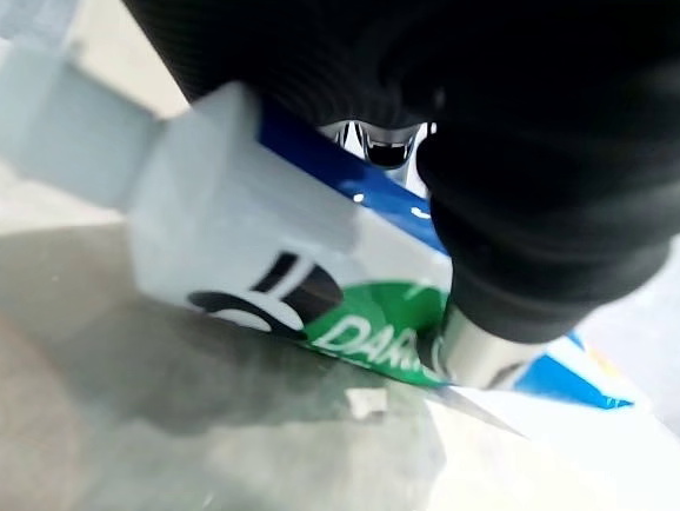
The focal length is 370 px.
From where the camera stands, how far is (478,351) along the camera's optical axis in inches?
4.05

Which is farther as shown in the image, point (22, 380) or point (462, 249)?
point (22, 380)

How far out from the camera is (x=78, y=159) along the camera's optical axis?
90mm

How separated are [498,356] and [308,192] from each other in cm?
7.0

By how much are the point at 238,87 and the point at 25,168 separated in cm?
5.1

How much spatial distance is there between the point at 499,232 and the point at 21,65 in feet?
0.35

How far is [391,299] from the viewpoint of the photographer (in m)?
0.11

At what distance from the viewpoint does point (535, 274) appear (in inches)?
2.51

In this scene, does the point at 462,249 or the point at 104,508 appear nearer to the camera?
the point at 462,249

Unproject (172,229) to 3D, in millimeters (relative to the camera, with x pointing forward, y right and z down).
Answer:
(94, -41, -6)

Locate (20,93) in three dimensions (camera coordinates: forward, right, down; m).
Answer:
(0.086, -0.069, -0.035)

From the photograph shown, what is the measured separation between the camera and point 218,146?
84mm

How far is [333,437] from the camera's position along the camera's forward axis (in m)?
0.12

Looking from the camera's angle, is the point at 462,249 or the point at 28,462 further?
the point at 28,462

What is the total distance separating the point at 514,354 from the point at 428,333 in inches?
1.15

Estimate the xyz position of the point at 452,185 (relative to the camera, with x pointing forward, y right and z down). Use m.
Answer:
(0.064, 0.020, -0.012)

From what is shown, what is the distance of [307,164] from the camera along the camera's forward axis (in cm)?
9.7

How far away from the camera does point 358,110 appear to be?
86 mm

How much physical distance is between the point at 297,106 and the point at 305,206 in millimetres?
23

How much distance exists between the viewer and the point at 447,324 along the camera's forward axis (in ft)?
0.36
